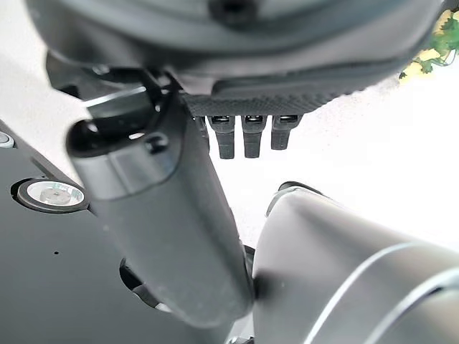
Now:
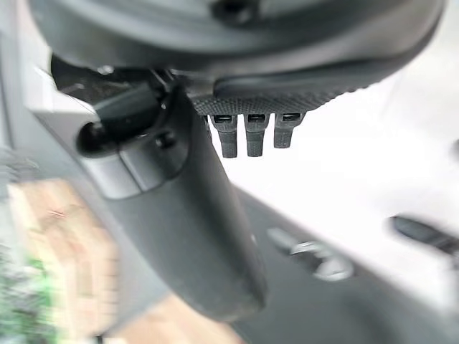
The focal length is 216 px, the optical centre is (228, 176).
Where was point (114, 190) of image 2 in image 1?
on the gripper
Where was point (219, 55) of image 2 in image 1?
on the gripper
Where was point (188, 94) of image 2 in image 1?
on the gripper
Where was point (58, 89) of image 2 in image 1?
on the gripper
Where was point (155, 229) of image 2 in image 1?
moved
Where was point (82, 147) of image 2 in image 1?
on the gripper
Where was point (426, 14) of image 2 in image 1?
on the gripper
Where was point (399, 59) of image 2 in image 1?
on the gripper
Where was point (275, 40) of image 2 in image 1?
on the gripper
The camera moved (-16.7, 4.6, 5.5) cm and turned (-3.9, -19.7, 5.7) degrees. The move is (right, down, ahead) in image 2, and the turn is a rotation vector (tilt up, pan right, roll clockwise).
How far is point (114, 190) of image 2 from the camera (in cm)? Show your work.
Match in image 1: it moves with the camera, so can't triangulate
Estimated depth ≈ 5.8 cm
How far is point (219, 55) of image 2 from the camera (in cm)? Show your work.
Match in image 1: it moves with the camera, so can't triangulate
Estimated depth ≈ 4.8 cm
